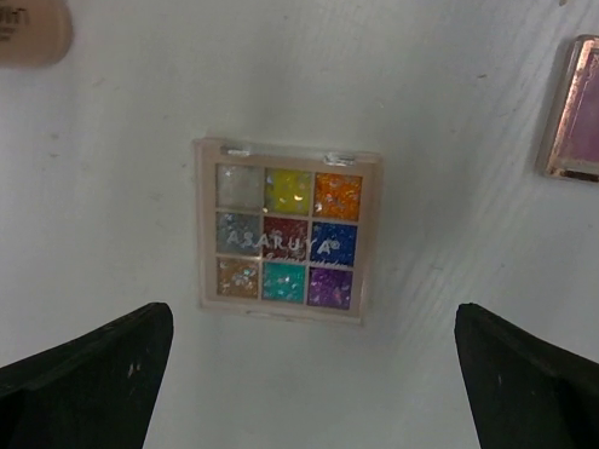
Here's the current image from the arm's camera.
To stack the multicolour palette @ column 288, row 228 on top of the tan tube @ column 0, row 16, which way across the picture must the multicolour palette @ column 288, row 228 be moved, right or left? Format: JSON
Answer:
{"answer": "left"}
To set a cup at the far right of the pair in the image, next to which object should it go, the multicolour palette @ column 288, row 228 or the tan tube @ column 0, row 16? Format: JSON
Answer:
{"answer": "the multicolour palette"}
